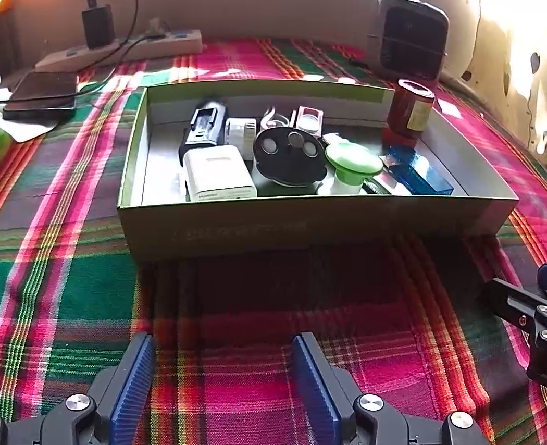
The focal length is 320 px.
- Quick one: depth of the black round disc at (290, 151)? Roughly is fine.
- Estimated at 193 millimetres.
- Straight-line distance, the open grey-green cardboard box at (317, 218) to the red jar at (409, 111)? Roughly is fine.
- The distance is about 140 millimetres.
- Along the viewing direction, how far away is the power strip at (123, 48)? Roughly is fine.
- Depth: 376 millimetres.
